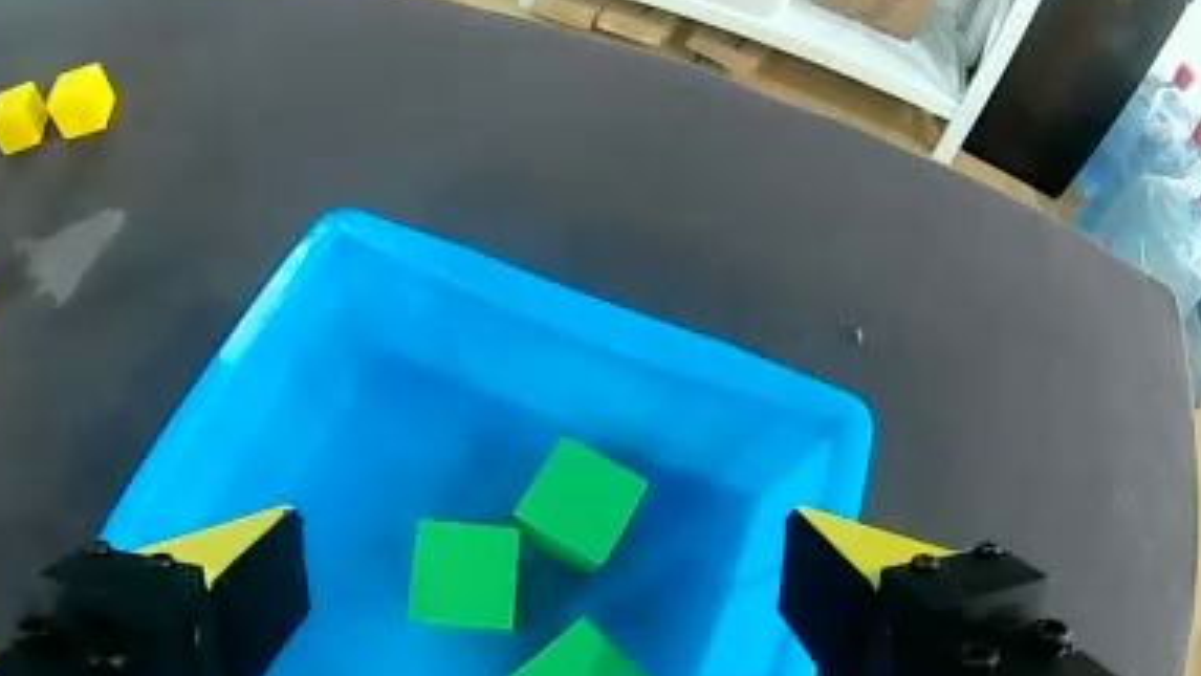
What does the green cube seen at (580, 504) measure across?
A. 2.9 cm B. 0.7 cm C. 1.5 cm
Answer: A.
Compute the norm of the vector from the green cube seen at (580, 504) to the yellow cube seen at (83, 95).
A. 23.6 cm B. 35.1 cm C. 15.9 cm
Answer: B.
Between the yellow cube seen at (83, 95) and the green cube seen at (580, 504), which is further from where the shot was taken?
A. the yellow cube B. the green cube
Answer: A.
